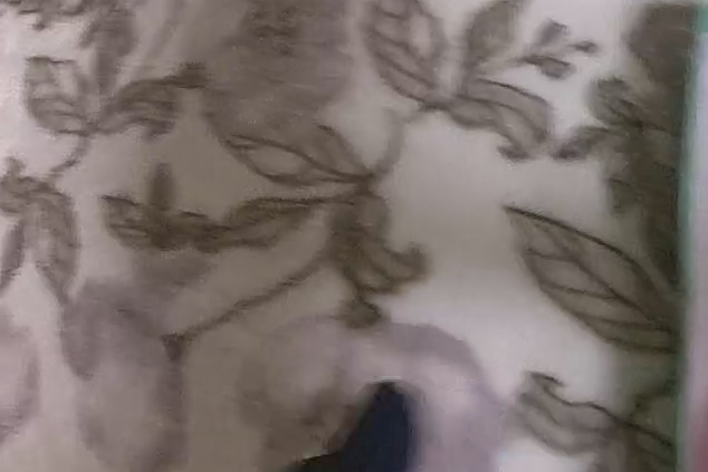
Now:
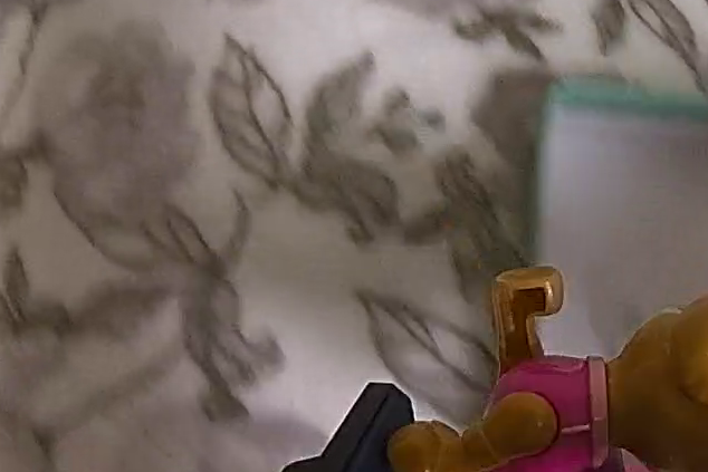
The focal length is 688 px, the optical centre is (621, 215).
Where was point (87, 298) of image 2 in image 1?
[232, 211]
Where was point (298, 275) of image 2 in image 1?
[449, 188]
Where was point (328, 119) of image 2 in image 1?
[483, 47]
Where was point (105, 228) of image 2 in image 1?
[255, 147]
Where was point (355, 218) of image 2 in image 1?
[508, 136]
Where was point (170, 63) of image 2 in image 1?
out of view
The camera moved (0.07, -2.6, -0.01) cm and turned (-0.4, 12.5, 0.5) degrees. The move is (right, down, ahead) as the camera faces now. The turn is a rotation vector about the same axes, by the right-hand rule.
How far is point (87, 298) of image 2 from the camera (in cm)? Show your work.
In image 1: (232, 211)
Lens distortion: too large to triangulate
Depth ≈ 15.7 cm
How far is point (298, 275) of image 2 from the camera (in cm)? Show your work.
In image 1: (449, 188)
Lens distortion: too large to triangulate
Depth ≈ 18.3 cm
